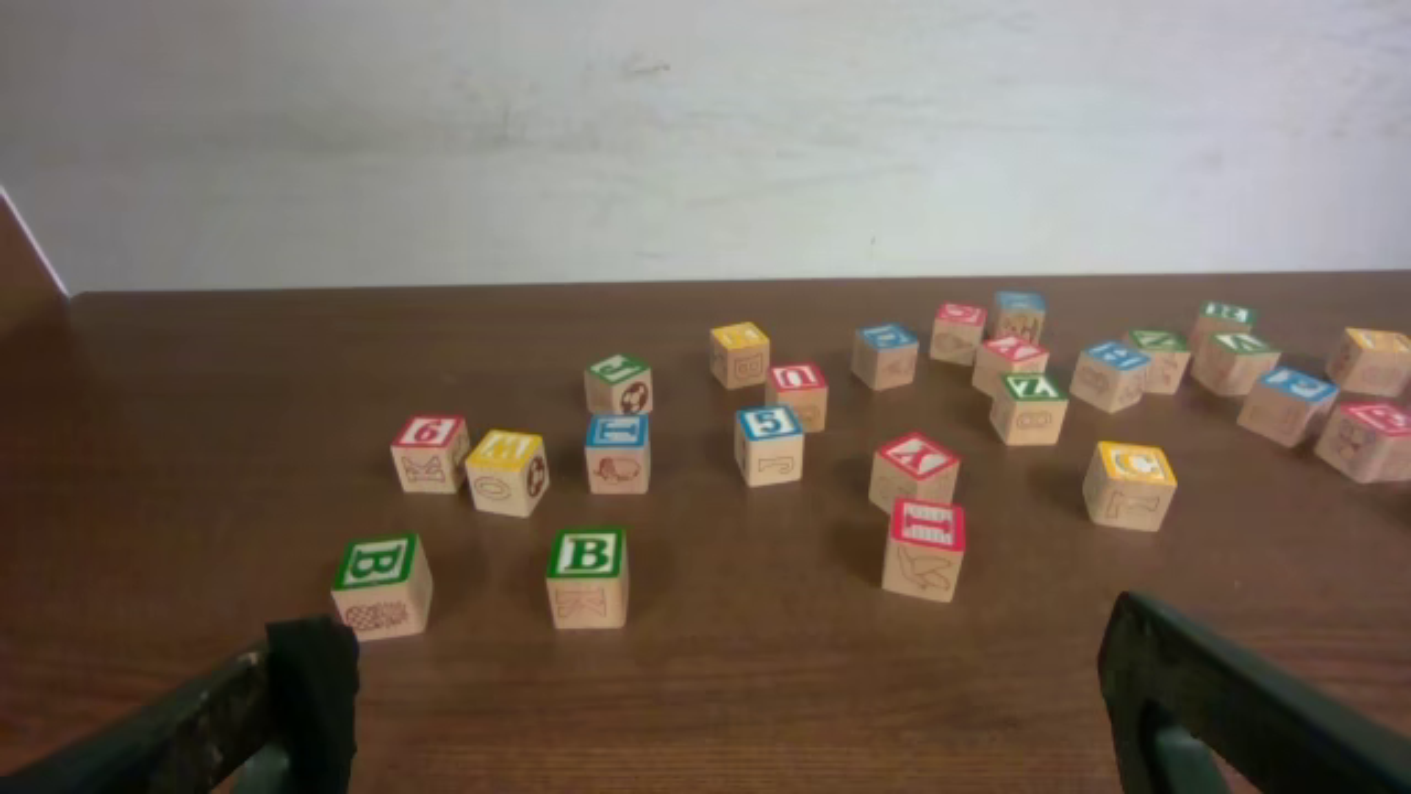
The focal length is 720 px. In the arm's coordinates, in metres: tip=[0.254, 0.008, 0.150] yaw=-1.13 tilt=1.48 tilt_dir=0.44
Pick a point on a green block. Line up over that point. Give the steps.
Green block: pixel (589, 548)
Spot straight below the gripper: below the image
Gap right in the image ≈ -0.050 m
Gap up in the image ≈ 0.162 m
Image right, in the arm's axes = (cos(yaw), sin(yaw)) = (cos(-1.13), sin(-1.13)) = (0.427, -0.904)
Image up, in the arm's axes = (-sin(yaw), cos(yaw)) = (0.904, 0.427)
Move = gap right × image right + gap up × image up = -0.050 × (0.427, -0.904) + 0.162 × (0.904, 0.427) = (0.125, 0.114) m
Goal = tip + move = (0.254, 0.008) + (0.125, 0.114) = (0.379, 0.122) m
Distance to move = √(0.125² + 0.114²) = 0.169 m
Already lined up (within 0.02 m)? 0.169 ≥ 0.02, so no
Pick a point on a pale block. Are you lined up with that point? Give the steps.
Pale block: pixel (508, 464)
Spot straight below the gripper: below the image
Gap right in the image ≈ -0.099 m
Gap up in the image ≈ 0.221 m
Image right, in the arm's axes = (cos(yaw), sin(yaw)) = (cos(-1.13), sin(-1.13)) = (0.427, -0.904)
Image up, in the arm's axes = (-sin(yaw), cos(yaw)) = (0.904, 0.427)
Move = gap right × image right + gap up × image up = -0.099 × (0.427, -0.904) + 0.221 × (0.904, 0.427) = (0.158, 0.184) m
Goal = tip + move = (0.254, 0.008) + (0.158, 0.184) = (0.412, 0.192) m
Distance to move = √(0.158² + 0.184²) = 0.243 m
Lined up (within 0.02 m)? 0.243 ≥ 0.02, so no
